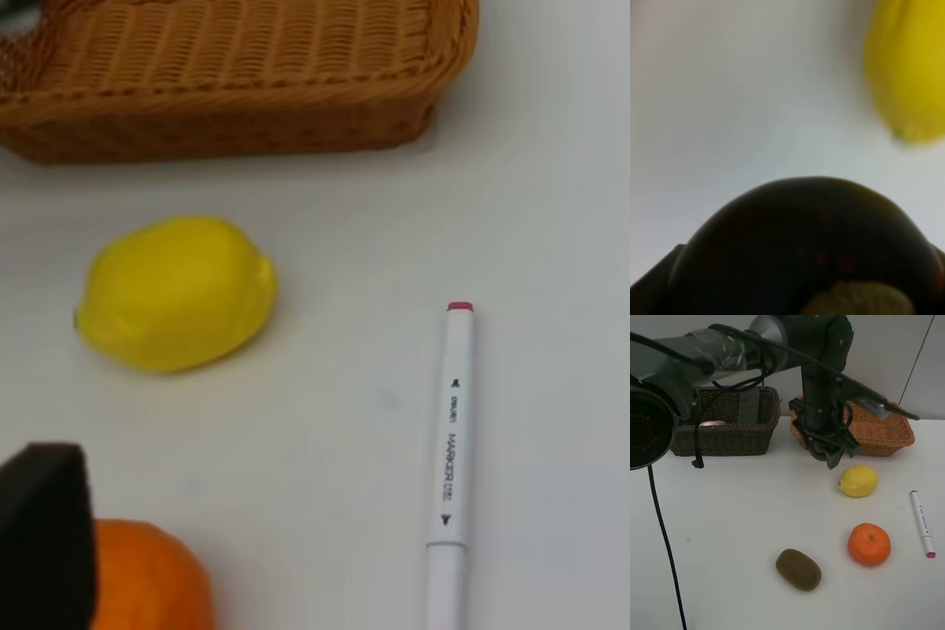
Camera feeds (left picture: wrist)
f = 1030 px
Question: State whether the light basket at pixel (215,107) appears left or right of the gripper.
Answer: Left.

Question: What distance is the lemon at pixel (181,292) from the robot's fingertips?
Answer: 33.2 centimeters.

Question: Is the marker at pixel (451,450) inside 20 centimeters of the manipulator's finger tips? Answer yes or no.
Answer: No.

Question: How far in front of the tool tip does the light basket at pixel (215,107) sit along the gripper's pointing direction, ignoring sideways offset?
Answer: 39.1 centimeters.

